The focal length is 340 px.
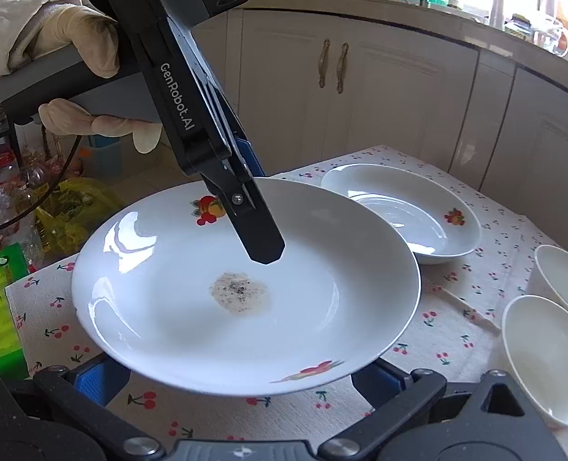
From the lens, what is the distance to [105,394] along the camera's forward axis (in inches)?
3.62

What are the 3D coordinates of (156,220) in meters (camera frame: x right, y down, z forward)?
(-0.075, -0.007, 0.192)

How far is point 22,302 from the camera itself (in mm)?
209

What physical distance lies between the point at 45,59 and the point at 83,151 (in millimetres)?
1462

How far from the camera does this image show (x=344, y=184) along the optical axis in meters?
0.39

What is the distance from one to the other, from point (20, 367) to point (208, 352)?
0.45 metres

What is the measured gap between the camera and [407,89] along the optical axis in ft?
2.38

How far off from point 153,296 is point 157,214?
5.7 cm

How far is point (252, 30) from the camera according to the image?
96.3 cm

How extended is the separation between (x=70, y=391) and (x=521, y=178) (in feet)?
2.64

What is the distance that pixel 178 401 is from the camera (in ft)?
0.56

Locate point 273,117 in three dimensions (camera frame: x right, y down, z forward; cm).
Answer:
(-2.8, -36.6, 106.2)

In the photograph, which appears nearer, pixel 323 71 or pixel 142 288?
pixel 142 288

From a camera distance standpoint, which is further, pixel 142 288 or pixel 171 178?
pixel 171 178

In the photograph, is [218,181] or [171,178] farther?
[171,178]

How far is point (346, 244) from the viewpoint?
0.19m

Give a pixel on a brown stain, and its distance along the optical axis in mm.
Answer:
[239,293], 168 mm

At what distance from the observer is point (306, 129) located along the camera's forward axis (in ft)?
3.26
